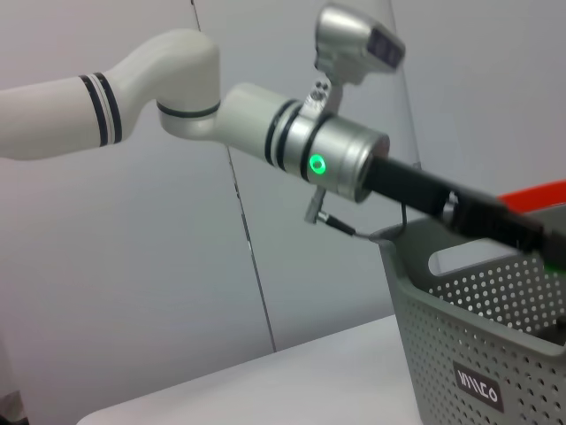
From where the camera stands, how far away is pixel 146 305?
0.859 meters

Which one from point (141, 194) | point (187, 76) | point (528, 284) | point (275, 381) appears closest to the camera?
point (187, 76)

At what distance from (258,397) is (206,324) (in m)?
0.228

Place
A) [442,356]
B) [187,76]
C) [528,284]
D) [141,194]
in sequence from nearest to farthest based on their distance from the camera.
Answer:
[442,356], [187,76], [528,284], [141,194]

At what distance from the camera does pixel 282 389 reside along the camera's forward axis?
686 millimetres

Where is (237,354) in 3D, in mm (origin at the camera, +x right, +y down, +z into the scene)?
(-84, 232, 889)

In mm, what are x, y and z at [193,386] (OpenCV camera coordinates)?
(-134, 243, 761)

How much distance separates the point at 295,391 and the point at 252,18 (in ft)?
1.799

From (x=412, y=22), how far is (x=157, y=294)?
1.882 feet

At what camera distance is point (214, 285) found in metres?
0.870

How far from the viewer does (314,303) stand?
897 mm

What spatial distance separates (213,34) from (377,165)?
469 mm

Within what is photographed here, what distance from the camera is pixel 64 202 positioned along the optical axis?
82.4 centimetres

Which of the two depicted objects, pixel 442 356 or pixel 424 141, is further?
pixel 424 141

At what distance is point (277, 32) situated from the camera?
834 mm

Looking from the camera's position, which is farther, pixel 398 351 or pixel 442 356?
pixel 398 351

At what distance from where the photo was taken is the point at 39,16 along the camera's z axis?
31.01 inches

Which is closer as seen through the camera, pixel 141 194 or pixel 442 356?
pixel 442 356

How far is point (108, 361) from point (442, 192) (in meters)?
0.637

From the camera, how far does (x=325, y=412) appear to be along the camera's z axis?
0.604 m

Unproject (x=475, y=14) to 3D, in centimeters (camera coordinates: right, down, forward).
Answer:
(26.7, -28.5, 77.4)

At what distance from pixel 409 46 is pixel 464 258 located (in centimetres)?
34.4

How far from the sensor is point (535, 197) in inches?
22.67
